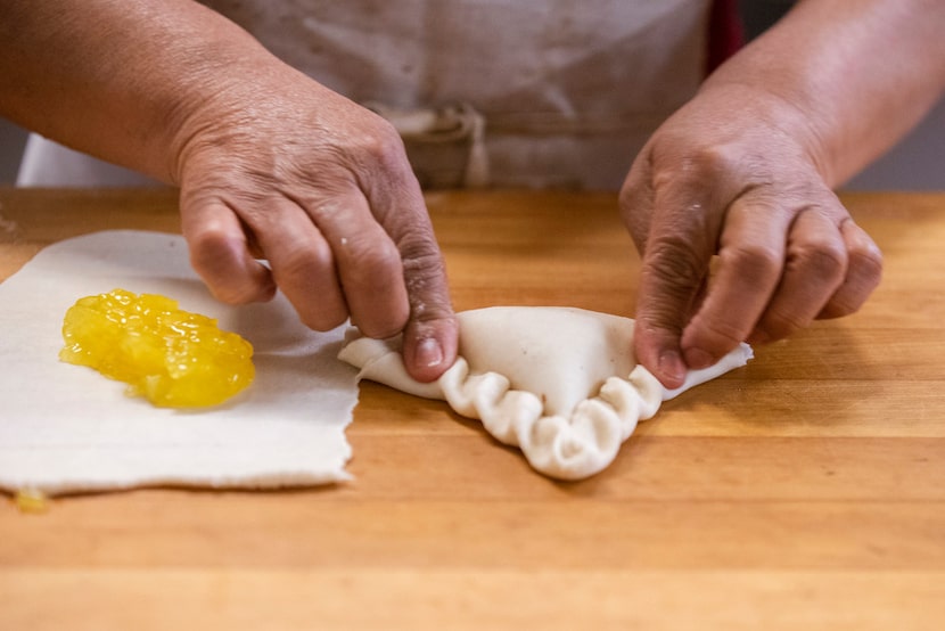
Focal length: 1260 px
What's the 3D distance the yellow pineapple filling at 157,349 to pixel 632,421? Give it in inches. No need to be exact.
6 inches

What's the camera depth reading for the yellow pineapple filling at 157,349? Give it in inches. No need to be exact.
17 inches

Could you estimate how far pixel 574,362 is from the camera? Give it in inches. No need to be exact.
17 inches

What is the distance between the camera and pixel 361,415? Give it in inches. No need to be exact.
17 inches

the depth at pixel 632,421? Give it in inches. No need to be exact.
16 inches

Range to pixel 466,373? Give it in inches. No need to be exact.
18 inches

